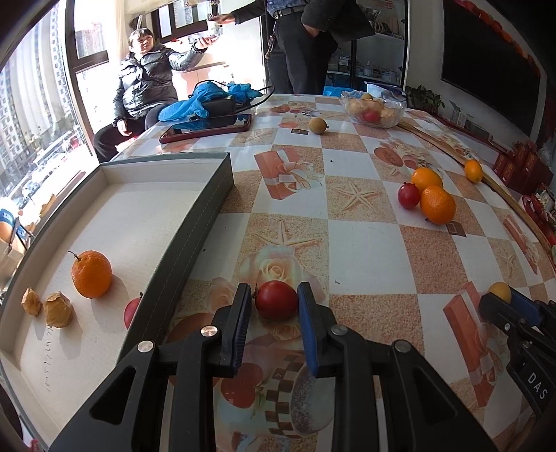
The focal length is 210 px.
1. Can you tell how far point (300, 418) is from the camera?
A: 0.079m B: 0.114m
A: 0.079m
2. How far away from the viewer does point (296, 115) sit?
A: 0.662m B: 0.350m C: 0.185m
B: 0.350m
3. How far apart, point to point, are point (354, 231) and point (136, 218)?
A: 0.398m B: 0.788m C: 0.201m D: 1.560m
C: 0.201m
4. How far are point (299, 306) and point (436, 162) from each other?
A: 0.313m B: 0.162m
A: 0.313m
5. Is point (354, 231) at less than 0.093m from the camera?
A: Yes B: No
B: No
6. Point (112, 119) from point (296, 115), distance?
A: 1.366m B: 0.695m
A: 1.366m
